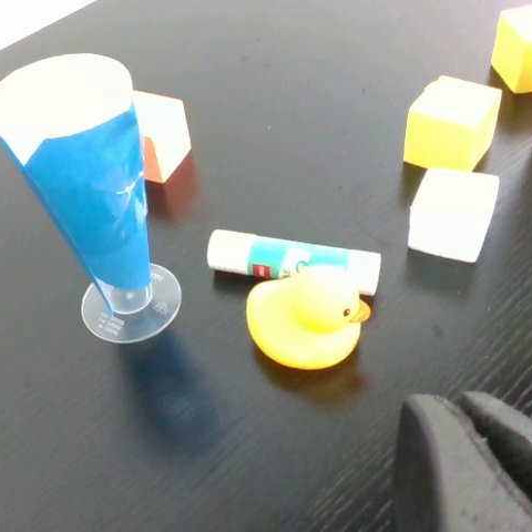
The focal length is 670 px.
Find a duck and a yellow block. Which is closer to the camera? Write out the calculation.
Duck: at (306, 316), depth ~ 28.8 cm
Yellow block: at (451, 122), depth ~ 34.8 cm
Comparison: 28.8 < 34.8
Closer: duck
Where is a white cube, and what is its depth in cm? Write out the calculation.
Pixel: (453, 202)
Edges: (440, 256), (461, 171)
Size in pixels = sqrt((461 - 440)**2 + (256 - 171)**2) = 88 px
Actual size ~ 4.3 cm
Distance = focal length * actual size / size in pixels = 670 * 4.3 / 88 = 32.7 cm
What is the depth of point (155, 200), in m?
0.403
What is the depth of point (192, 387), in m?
0.307
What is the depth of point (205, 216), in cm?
38.6
